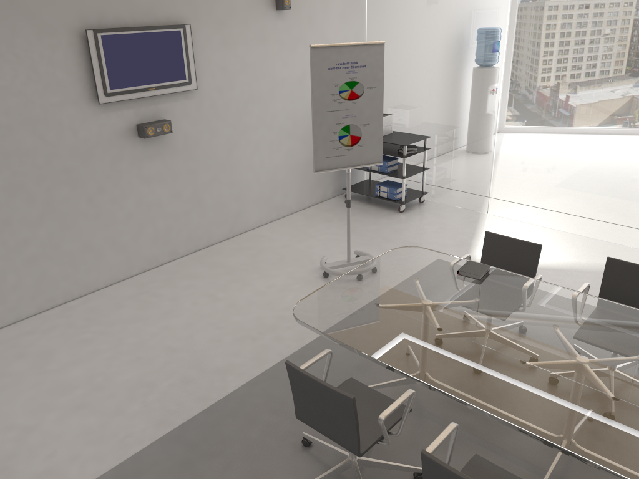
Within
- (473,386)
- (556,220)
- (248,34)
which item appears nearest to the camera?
(473,386)

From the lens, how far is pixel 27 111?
429 cm

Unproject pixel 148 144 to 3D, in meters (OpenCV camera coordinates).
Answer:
(-1.59, -0.88, 5.14)

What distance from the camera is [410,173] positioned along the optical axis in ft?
22.1

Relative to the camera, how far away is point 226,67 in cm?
559

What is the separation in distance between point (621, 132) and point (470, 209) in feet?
6.22

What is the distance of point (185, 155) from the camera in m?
5.48

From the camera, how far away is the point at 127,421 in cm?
349

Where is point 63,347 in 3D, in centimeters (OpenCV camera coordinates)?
(-197, 83, 427)

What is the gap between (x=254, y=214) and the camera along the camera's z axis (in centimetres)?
639

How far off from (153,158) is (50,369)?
213 centimetres

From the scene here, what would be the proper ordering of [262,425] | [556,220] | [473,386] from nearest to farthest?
1. [473,386]
2. [262,425]
3. [556,220]

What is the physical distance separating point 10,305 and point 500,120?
522 cm

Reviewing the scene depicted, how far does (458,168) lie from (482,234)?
1037 mm

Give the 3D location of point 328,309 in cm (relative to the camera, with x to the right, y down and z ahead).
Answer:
(5, 42, 327)

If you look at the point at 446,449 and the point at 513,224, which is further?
the point at 513,224

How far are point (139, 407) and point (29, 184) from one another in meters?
2.10

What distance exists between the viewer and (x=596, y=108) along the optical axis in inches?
217

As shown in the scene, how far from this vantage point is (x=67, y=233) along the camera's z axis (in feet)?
15.7

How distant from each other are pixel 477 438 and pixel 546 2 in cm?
440

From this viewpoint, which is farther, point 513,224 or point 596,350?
point 513,224

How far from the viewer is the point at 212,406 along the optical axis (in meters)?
3.59

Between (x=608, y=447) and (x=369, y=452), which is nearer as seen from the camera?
(x=608, y=447)
